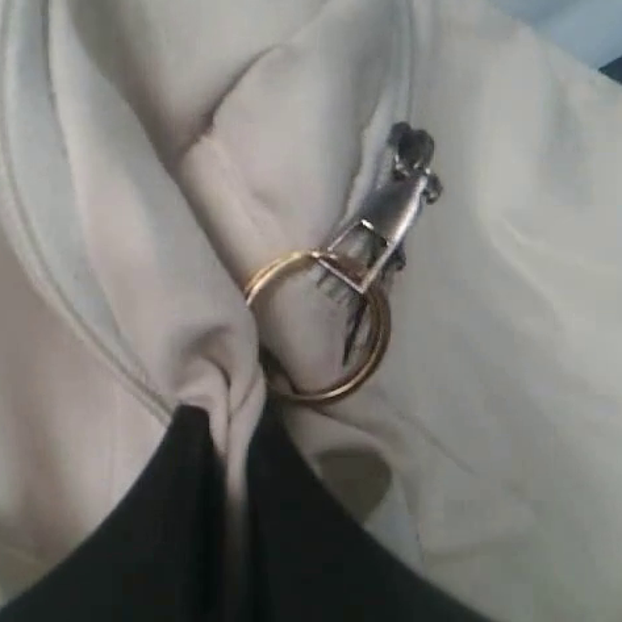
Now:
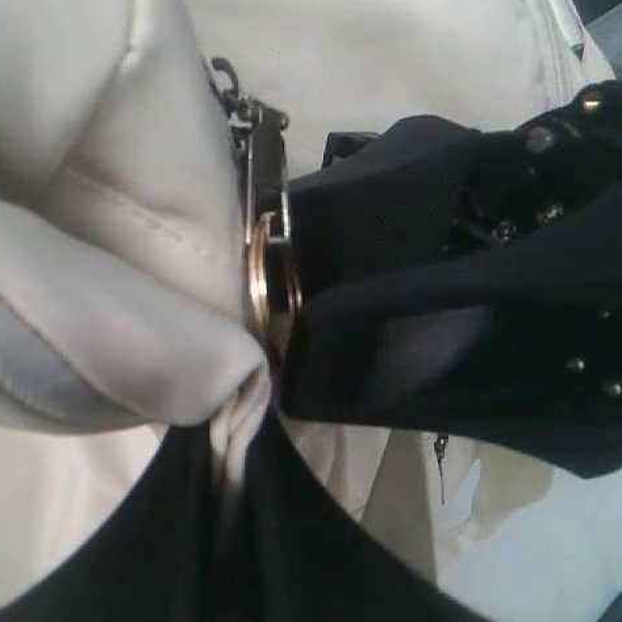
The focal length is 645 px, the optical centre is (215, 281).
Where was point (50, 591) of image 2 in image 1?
on the gripper
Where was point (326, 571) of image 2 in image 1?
on the gripper
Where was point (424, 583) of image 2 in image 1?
on the gripper
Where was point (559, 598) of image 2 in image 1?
out of view
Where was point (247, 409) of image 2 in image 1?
moved
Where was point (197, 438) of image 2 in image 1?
on the gripper
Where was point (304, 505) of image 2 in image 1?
on the gripper
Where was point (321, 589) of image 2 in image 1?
on the gripper
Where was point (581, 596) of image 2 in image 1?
out of view
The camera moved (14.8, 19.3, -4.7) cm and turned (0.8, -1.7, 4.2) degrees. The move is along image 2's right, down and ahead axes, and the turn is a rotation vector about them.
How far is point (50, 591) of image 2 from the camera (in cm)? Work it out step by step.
In image 1: it moves with the camera, so can't triangulate
Depth ≈ 6.5 cm
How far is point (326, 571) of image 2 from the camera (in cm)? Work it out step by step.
In image 1: it moves with the camera, so can't triangulate
Depth ≈ 6.8 cm
